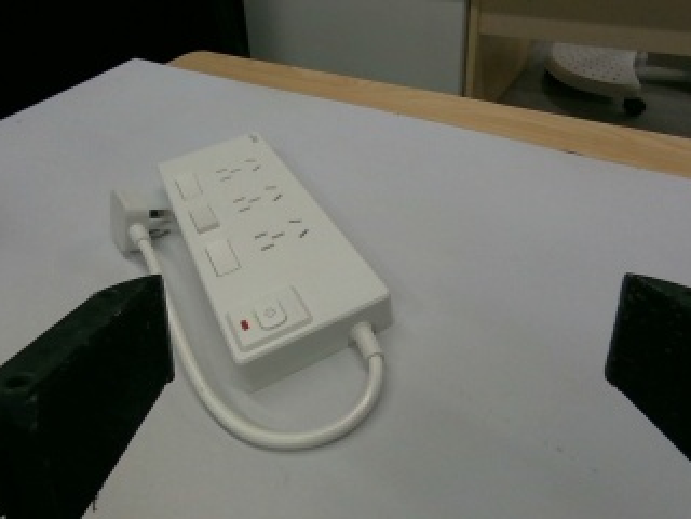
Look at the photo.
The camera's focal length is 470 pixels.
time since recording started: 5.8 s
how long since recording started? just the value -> 5.8 s
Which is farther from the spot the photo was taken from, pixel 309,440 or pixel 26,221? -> Pixel 26,221 lies farther out.
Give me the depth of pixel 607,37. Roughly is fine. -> I'd say 122 cm.
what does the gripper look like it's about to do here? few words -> pick up the power strip
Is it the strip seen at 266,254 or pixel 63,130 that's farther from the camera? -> My answer is pixel 63,130.
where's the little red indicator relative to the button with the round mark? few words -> next to it, on the left
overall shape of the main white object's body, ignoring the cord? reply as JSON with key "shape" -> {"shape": "rectangular"}
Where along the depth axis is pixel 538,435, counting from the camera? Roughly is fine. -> I'd say 20 cm.
